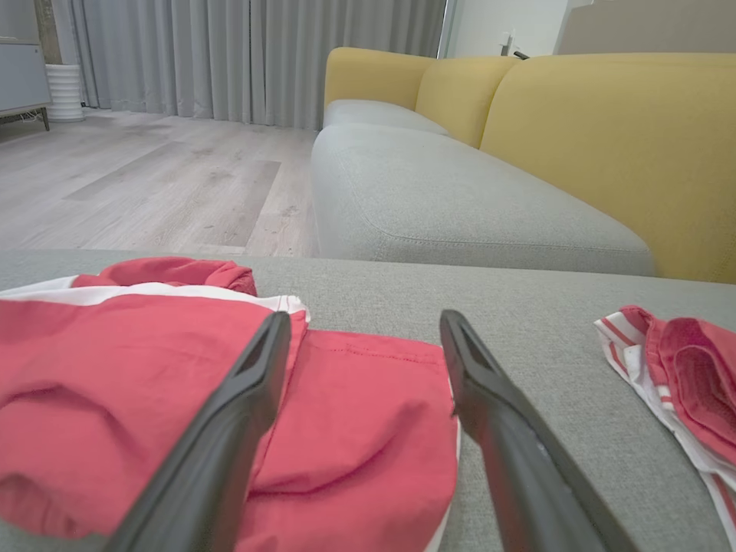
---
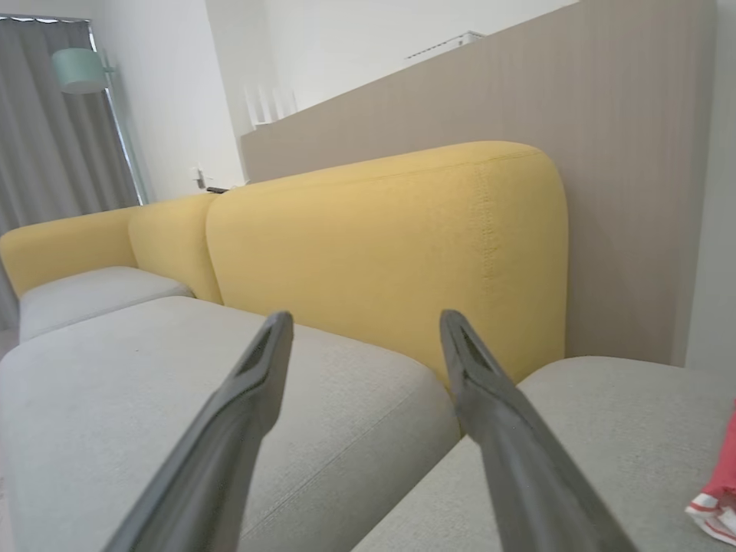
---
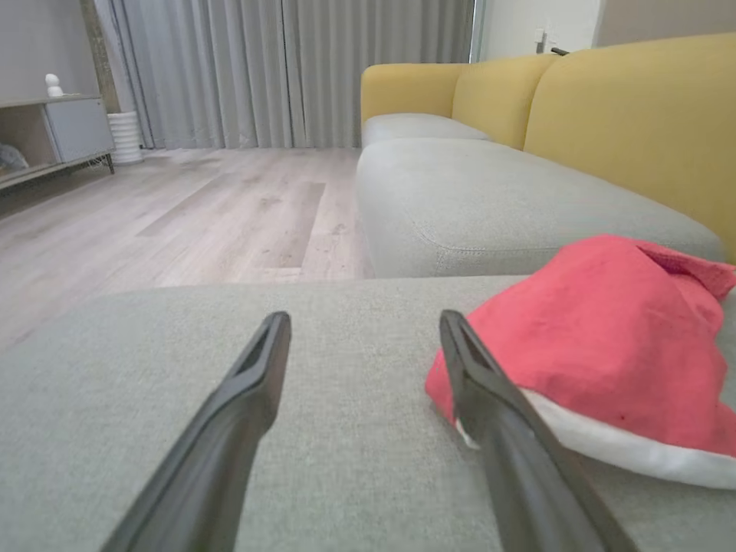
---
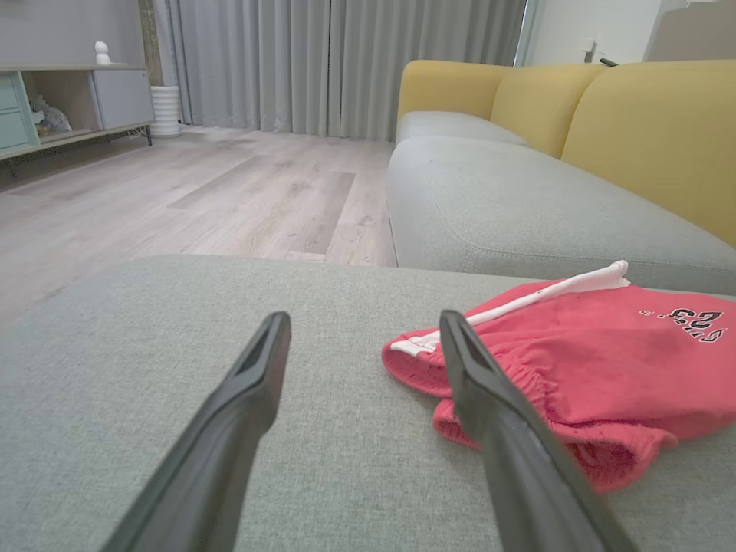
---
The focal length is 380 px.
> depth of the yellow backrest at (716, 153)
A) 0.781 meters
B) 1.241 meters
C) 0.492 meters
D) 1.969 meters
A
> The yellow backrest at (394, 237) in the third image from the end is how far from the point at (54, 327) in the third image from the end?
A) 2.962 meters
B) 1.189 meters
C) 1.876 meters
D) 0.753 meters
B
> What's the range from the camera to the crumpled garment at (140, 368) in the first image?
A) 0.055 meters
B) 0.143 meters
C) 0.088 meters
B
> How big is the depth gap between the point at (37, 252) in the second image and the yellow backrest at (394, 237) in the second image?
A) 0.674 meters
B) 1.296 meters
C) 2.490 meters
B
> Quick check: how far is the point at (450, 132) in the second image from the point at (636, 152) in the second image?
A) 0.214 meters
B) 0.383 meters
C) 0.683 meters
B
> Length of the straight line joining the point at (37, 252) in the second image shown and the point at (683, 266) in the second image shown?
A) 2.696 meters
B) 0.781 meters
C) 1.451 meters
A
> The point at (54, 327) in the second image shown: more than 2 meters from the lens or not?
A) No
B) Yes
A
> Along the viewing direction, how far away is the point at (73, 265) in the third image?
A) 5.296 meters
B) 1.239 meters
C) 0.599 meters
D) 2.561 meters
B
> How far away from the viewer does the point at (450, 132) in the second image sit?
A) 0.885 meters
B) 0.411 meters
A
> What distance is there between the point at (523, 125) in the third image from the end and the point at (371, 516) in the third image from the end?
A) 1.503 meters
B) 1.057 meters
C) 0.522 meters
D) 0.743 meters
D
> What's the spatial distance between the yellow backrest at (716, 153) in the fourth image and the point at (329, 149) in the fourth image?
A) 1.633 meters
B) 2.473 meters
B
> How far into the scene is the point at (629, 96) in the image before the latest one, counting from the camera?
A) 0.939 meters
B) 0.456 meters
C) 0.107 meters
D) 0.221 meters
A
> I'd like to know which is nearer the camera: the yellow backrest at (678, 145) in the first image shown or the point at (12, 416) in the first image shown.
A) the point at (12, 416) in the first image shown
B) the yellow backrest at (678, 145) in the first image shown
A
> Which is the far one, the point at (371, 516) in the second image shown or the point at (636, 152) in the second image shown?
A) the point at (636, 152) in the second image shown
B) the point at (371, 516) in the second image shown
A
